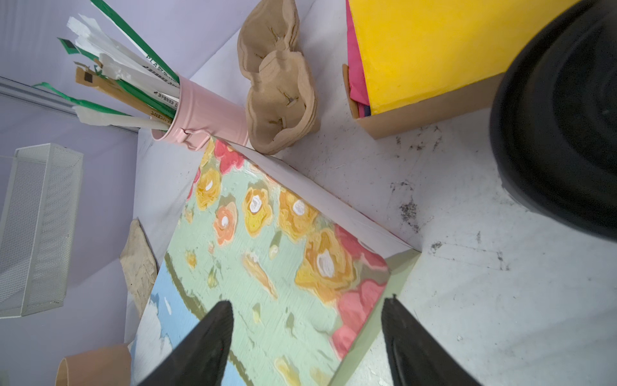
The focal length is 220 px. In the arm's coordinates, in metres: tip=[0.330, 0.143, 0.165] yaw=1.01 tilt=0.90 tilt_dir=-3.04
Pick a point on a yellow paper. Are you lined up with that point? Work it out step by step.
Yellow paper: at (433, 46)
Going straight down, the gripper lands at: (354, 287)
Offset right in the image ≈ 0.055 m
Offset up in the image ≈ 0.168 m
Image right, in the arm's axes = (cos(yaw), sin(yaw)) = (cos(1.01), sin(1.01)) = (0.532, 0.847)
Image up, in the arm's axes = (-sin(yaw), cos(yaw)) = (-0.847, 0.532)
Move = offset right * image right + offset up * image up = 0.055 * (0.532, 0.847) + 0.168 * (-0.847, 0.532) = (-0.113, 0.136) m
Target = tip + move = (0.330, 0.143) + (-0.113, 0.136) = (0.217, 0.279) m
Distance to move = sqrt((-0.113)^2 + 0.136^2) = 0.177 m
Lined up (within 0.02 m)? 0.177 >= 0.02, so no
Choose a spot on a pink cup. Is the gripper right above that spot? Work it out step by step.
Pink cup: at (206, 114)
Going straight down, the gripper lands at: (354, 287)
Offset right in the image ≈ -0.218 m
Offset up in the image ≈ 0.185 m
Image right, in the arm's axes = (cos(yaw), sin(yaw)) = (cos(1.01), sin(1.01)) = (0.532, 0.847)
Image up, in the arm's axes = (-sin(yaw), cos(yaw)) = (-0.847, 0.532)
Move = offset right * image right + offset up * image up = -0.218 * (0.532, 0.847) + 0.185 * (-0.847, 0.532) = (-0.273, -0.086) m
Target = tip + move = (0.330, 0.143) + (-0.273, -0.086) = (0.057, 0.057) m
Distance to move = sqrt((-0.273)^2 + (-0.086)^2) = 0.286 m
Lined up (within 0.02 m)? 0.286 >= 0.02, so no
